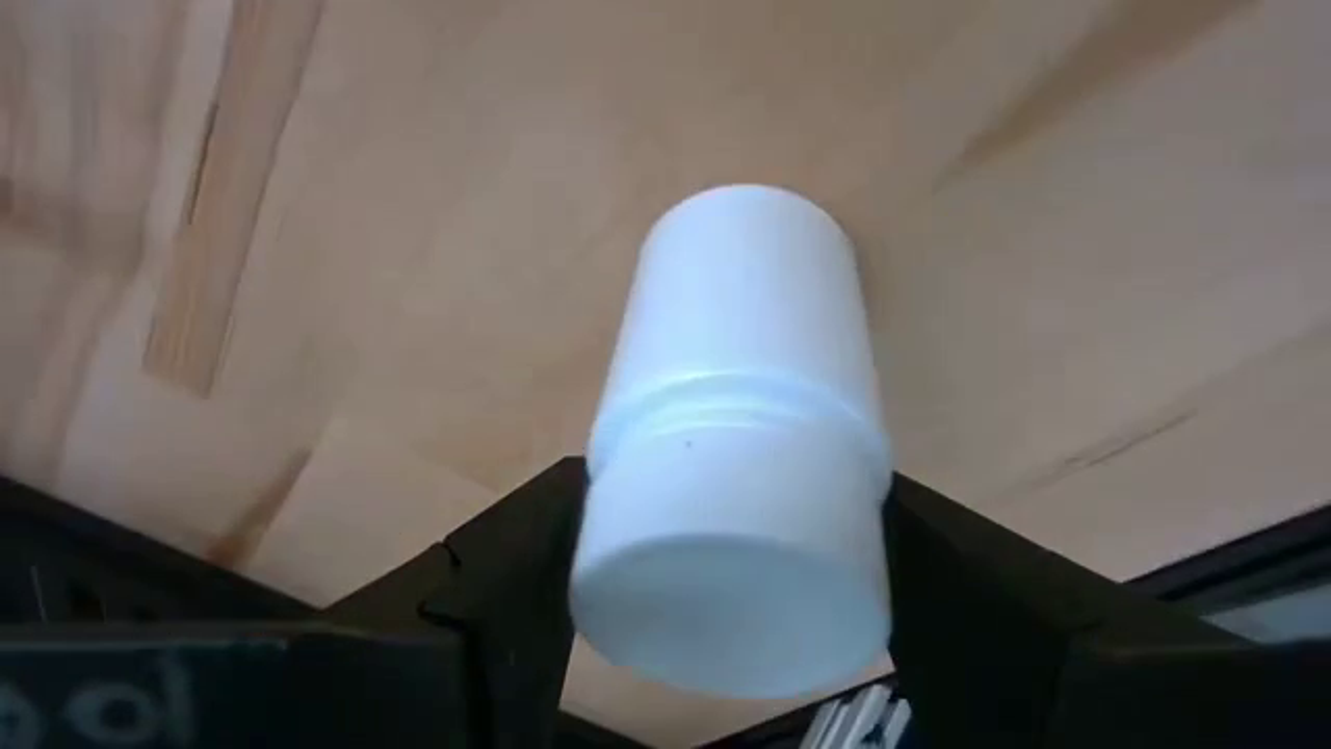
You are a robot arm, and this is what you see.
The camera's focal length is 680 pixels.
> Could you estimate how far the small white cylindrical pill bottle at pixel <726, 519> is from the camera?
Roughly 7.2 cm
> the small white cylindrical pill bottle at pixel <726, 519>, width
Roughly 4.0 cm
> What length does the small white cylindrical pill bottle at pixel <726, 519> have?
Roughly 7.8 cm
